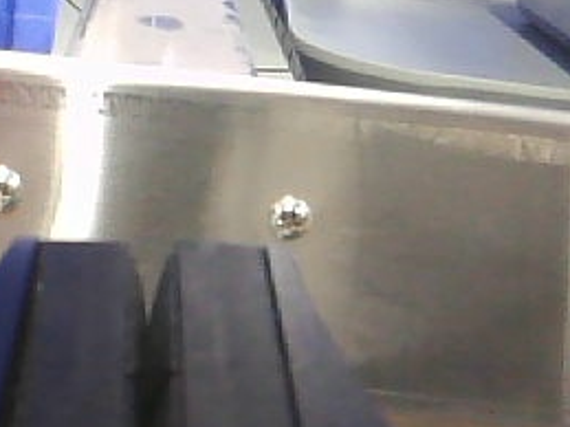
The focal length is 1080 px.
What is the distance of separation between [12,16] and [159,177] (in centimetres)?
5.6

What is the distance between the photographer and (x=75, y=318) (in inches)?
3.92

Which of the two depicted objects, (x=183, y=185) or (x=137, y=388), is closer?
(x=137, y=388)

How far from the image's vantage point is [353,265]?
23.3 cm

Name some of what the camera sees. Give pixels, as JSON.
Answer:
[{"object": "flat tray", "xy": [417, 25]}]

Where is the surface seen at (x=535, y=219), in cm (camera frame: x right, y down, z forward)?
(5.0, 0.0, 23.3)

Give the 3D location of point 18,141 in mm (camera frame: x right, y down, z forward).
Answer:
(-54, -14, 218)

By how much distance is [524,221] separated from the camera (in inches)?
9.18

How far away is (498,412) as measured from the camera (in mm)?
247

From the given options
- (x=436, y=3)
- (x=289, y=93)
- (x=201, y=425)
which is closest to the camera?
(x=201, y=425)

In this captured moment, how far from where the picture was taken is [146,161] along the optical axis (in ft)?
0.73

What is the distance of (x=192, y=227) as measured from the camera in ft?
0.75

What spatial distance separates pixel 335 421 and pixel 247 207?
0.450 feet

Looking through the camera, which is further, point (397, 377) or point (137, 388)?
point (397, 377)

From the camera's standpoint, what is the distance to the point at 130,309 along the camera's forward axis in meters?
0.10

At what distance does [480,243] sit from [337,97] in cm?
4.3

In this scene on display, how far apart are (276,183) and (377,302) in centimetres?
3.3

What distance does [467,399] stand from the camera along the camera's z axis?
0.24 meters
